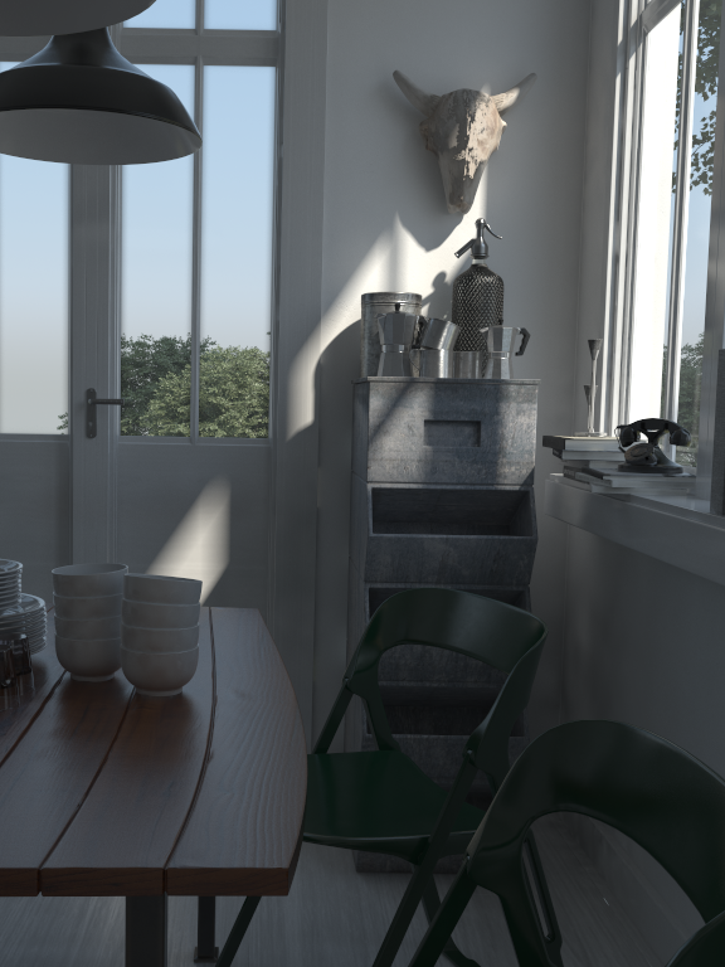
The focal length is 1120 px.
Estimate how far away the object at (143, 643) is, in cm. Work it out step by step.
Endpoints: (56, 629), (199, 629)
Physical size ~ 26.4 cm
Size in the image = 199 - 56 = 143 px
Depth = focal length * physical size / size in the image = 1120 * 26.4 / 143 = 206.8 cm
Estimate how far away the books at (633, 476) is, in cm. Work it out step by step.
Endpoints: (576, 471), (693, 480)
Physical size ~ 31.6 cm
Size in the image = sqrt((693 - 576)**2 + (480 - 471)**2) = 117 px
Depth = focal length * physical size / size in the image = 1120 * 31.6 / 117 = 302.5 cm
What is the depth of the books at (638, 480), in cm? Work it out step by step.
Endpoints: (567, 477), (695, 481)
Physical size ~ 34.3 cm
Size in the image = sqrt((695 - 567)**2 + (481 - 477)**2) = 128 px
Depth = focal length * physical size / size in the image = 1120 * 34.3 / 128 = 300.1 cm
